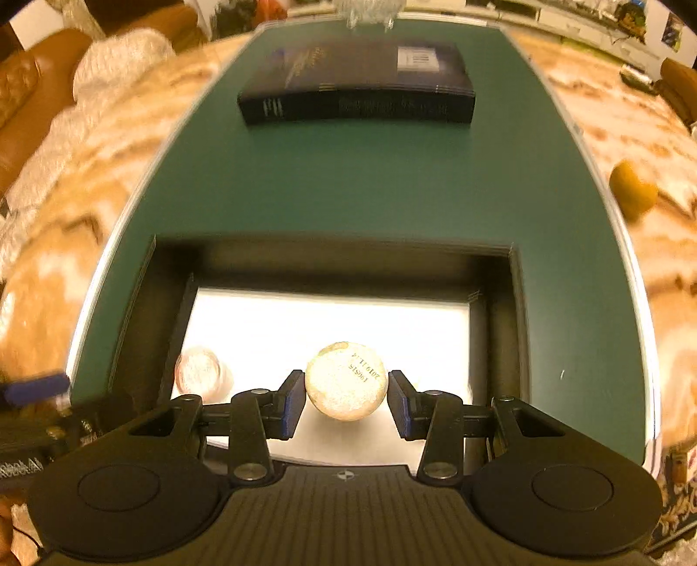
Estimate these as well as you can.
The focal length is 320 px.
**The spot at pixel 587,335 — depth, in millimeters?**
The camera is 207 mm from the spot at pixel 587,335.

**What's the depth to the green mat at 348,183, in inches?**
About 11.5 in from the camera.

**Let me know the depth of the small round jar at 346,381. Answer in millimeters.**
Maybe 127 mm.

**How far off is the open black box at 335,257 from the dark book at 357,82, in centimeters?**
21.8 cm

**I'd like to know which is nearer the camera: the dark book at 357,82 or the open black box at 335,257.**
The open black box is the nearer one.

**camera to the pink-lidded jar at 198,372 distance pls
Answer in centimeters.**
That's 20.3 cm.

